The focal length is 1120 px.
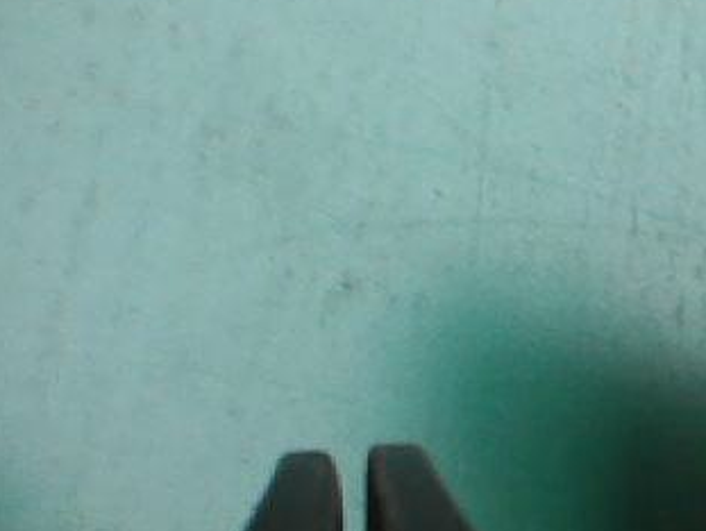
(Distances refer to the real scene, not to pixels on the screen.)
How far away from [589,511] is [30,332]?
0.142 meters

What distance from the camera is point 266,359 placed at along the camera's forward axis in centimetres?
24.2

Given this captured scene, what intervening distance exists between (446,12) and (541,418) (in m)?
0.107

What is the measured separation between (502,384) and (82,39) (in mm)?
126

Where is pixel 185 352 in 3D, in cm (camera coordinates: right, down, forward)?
(-3.5, 1.8, 23.3)

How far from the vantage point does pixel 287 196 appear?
0.834ft

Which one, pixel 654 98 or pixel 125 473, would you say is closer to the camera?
pixel 125 473

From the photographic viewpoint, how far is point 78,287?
0.224m

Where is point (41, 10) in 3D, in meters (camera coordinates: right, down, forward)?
(-0.065, -0.054, 0.234)

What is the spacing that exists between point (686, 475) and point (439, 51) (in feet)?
0.421

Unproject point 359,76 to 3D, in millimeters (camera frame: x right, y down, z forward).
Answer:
(2, -46, 273)

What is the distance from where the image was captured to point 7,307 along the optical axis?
21.6 centimetres

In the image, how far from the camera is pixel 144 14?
0.806 ft

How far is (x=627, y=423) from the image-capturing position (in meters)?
0.291

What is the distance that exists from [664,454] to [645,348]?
0.092 ft

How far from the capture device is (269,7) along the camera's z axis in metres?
0.263

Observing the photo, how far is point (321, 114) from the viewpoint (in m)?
0.264

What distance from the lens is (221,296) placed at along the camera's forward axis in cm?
24.0

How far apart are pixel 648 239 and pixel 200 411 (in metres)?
0.142
